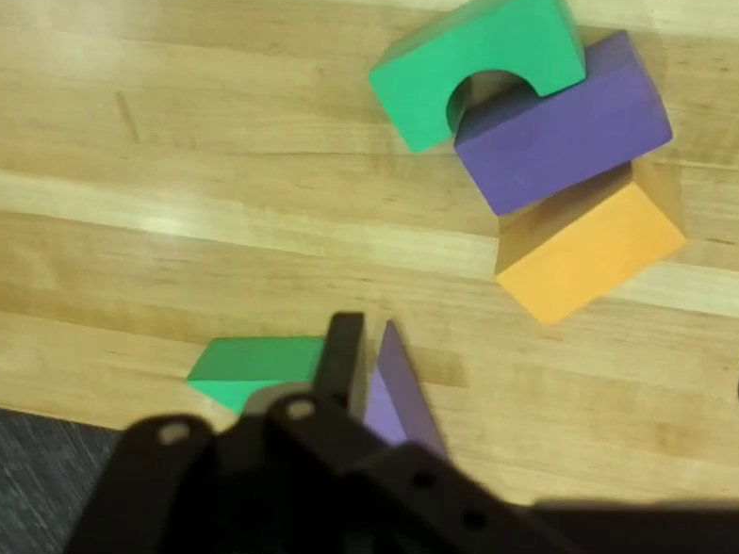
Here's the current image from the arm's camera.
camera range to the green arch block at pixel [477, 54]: 9.8 inches
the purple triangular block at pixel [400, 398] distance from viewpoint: 14.7 inches
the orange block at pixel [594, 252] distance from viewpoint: 11.0 inches
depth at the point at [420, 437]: 15.3 inches
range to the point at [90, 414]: 19.5 inches
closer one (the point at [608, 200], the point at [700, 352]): The point at [608, 200]
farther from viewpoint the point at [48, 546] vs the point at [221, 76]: The point at [48, 546]
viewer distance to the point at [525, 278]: 11.6 inches
